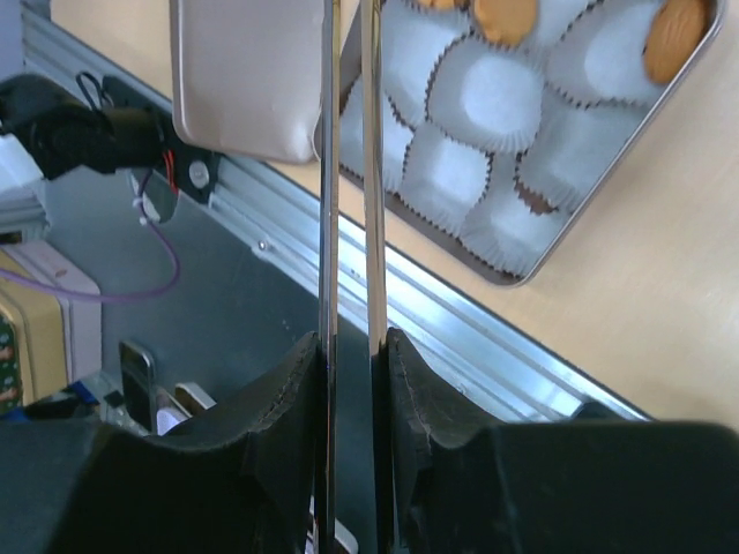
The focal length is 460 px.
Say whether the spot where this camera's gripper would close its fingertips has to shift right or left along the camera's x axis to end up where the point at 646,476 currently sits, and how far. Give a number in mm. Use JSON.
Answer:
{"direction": "right", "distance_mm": 24}

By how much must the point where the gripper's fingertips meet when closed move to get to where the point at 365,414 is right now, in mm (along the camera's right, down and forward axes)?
(-1, 116, 310)

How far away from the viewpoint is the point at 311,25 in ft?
1.197

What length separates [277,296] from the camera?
1.579ft

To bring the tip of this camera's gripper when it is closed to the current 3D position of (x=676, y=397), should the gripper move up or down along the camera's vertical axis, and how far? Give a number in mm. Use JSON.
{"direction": "down", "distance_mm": 58}

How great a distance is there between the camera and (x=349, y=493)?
0.506 metres

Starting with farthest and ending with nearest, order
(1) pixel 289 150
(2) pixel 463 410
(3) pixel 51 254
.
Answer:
(3) pixel 51 254 → (1) pixel 289 150 → (2) pixel 463 410

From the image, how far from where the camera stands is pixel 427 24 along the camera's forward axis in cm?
29.9

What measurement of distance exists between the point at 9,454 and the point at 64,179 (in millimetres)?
778

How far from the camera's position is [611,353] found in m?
0.313

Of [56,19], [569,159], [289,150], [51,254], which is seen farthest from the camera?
[51,254]

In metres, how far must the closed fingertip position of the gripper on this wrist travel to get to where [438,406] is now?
0.068

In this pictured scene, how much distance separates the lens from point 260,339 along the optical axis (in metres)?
0.517

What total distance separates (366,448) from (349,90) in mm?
342

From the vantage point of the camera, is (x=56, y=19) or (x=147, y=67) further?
(x=56, y=19)

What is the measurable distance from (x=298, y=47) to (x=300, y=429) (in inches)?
14.26

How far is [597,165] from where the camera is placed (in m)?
0.277

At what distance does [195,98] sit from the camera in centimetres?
46.0

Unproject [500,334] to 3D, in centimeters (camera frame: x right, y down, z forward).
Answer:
(10.1, 4.2, 35.6)

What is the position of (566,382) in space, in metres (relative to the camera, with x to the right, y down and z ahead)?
(0.145, 0.076, 0.338)

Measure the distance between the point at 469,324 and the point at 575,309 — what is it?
8.3 cm

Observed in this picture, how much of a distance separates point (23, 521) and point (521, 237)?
313 mm

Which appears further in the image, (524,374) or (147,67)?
(147,67)

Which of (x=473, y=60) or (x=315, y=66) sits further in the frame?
(x=315, y=66)

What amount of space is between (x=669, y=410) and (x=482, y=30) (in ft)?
0.906

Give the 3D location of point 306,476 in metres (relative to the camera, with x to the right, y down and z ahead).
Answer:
(-0.015, 0.045, 0.105)

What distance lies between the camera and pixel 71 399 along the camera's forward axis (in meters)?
2.061
